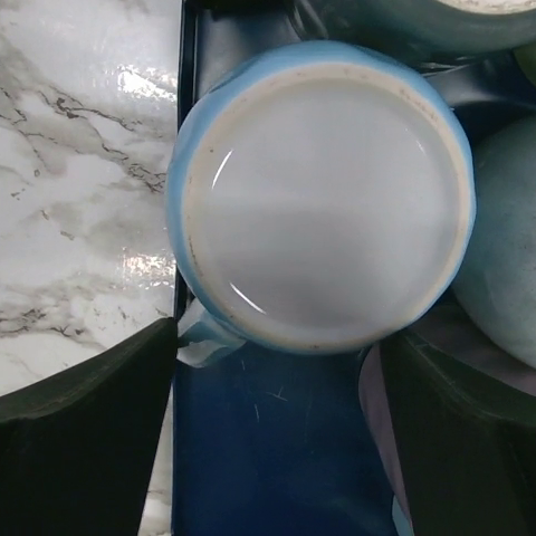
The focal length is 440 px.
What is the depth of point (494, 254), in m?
0.136
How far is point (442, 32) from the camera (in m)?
0.098
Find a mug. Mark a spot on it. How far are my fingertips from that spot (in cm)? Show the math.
Where the fingertips would meet: pixel (277, 328), depth ≈ 14.9 cm
Mug: pixel (322, 195), depth ≈ 10.2 cm
Ahead = object depth − fingertip depth = 10.2 − 14.9 = -4.7 cm
Right of the fingertips ≈ 1.2 cm
Down from the fingertips ≈ -3.7 cm
Total distance = √(ahead² + right² + down²) = √((-4.7)² + 1.2² + (-3.7)²) = 6.1 cm
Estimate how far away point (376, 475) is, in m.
0.240
